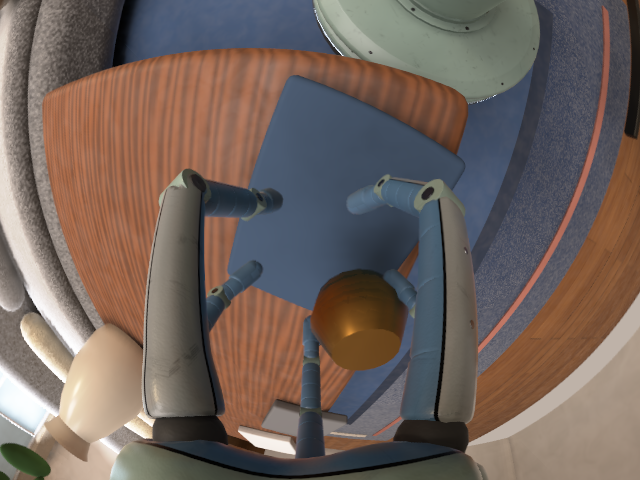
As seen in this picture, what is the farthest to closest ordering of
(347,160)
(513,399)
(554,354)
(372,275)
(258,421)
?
(513,399) → (554,354) → (258,421) → (347,160) → (372,275)

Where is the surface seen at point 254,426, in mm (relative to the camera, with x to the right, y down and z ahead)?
(-256, 728, 725)

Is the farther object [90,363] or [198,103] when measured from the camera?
[90,363]

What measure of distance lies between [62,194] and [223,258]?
1.450 ft

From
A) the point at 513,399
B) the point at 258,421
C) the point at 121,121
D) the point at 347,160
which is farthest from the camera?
the point at 513,399

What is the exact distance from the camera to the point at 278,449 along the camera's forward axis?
0.809 meters

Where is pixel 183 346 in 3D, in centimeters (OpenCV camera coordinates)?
(-2.5, 2.0, 3.7)

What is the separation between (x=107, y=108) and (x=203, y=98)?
0.596 feet

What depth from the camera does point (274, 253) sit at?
0.258 m

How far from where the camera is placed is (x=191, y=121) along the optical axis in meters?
0.220

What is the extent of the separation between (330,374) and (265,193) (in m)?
0.405

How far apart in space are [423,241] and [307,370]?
0.142 m

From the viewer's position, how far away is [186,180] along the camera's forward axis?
0.219ft

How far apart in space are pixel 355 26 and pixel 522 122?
57.0cm

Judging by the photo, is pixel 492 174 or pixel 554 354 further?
pixel 554 354

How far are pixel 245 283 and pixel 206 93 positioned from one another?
0.658ft

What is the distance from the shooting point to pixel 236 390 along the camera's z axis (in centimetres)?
53.6

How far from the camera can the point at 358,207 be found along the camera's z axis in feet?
0.476

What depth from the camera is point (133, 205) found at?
0.937 feet

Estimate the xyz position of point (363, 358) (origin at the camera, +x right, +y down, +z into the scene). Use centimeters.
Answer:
(3.1, 8.6, 15.9)

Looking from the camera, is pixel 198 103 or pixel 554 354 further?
pixel 554 354

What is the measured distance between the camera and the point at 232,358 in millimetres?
441

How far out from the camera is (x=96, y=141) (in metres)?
0.238
